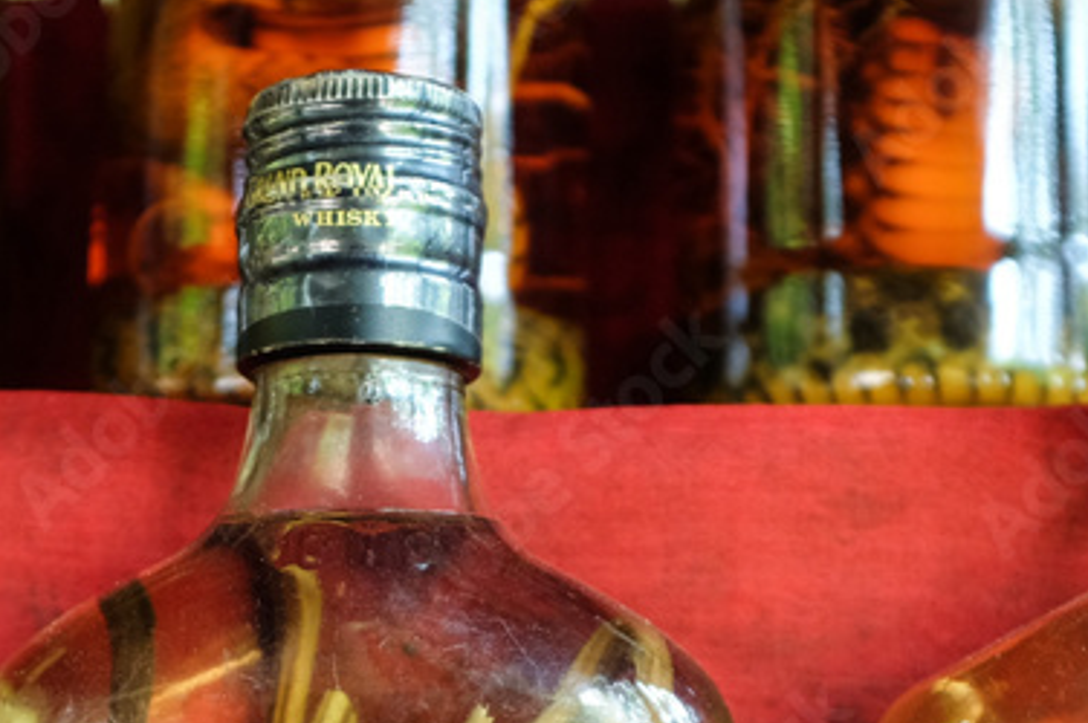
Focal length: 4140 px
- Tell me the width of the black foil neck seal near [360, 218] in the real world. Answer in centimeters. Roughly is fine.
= 3
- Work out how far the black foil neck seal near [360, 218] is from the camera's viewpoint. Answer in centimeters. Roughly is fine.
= 47
